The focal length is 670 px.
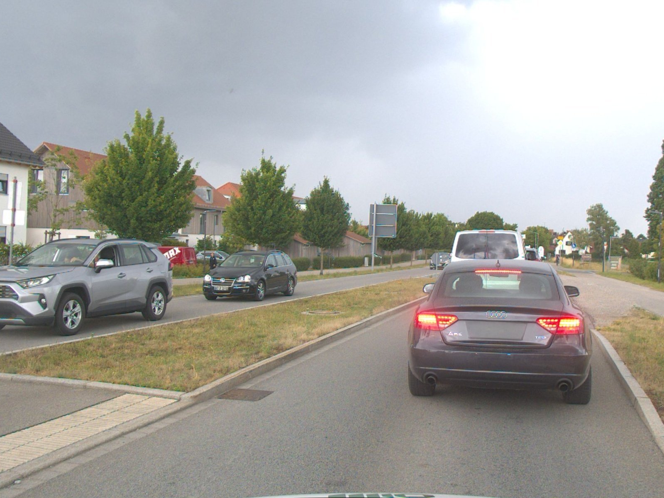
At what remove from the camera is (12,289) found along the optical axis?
36.2ft

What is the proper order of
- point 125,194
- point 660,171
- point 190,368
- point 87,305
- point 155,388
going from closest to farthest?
1. point 155,388
2. point 190,368
3. point 87,305
4. point 125,194
5. point 660,171

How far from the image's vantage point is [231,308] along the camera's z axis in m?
17.4

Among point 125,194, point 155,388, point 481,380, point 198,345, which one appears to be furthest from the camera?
point 125,194

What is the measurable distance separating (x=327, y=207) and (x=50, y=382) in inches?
1688

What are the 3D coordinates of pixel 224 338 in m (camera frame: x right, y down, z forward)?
(-1.72, 1.36, 10.74)

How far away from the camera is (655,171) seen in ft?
241

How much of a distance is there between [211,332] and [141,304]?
281cm

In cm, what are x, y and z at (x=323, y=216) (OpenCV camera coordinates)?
(-63, -231, 4999)

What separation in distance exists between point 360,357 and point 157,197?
18.7m

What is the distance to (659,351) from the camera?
9465 millimetres

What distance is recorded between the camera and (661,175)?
7110cm

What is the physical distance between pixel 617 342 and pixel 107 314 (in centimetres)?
892

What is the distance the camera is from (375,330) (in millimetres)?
12705

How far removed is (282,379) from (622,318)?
33.9 feet

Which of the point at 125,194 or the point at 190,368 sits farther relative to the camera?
the point at 125,194

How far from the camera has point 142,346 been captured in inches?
377

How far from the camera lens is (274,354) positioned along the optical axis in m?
9.34

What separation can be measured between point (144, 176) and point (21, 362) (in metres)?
19.0

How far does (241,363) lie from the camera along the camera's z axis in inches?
332

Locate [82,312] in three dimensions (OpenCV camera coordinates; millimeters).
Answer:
(-4370, 1064, 11848)

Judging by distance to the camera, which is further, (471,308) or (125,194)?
(125,194)

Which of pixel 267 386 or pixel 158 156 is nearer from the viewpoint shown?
pixel 267 386
